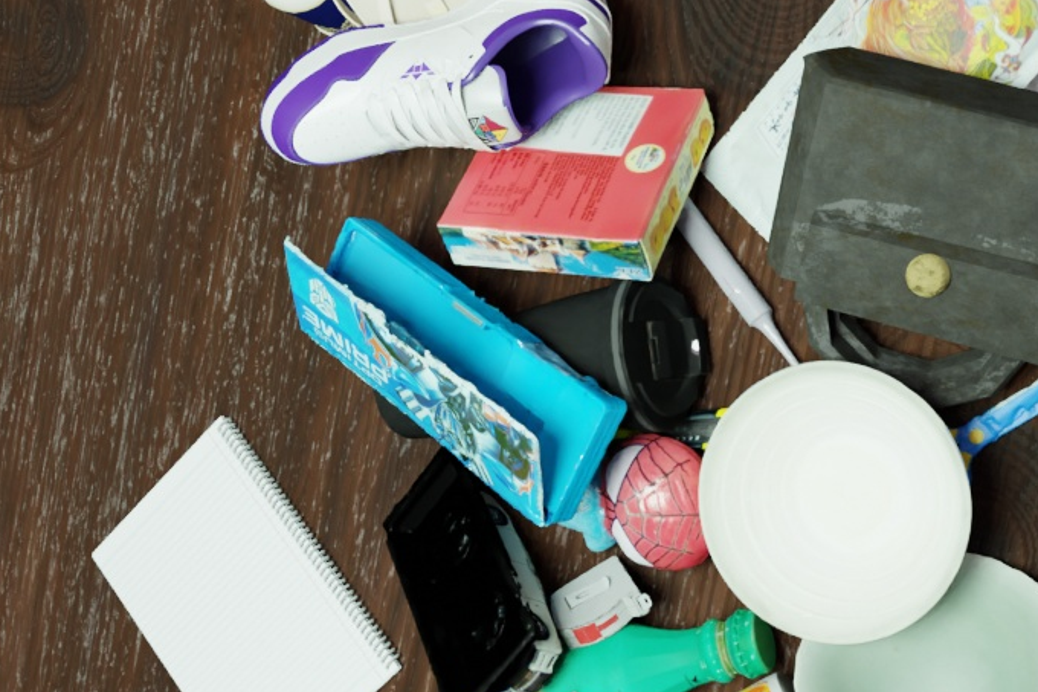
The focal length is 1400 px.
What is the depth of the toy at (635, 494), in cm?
94.2
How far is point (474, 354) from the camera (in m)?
0.840
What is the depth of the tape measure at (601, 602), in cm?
94.5
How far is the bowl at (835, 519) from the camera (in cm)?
88.7
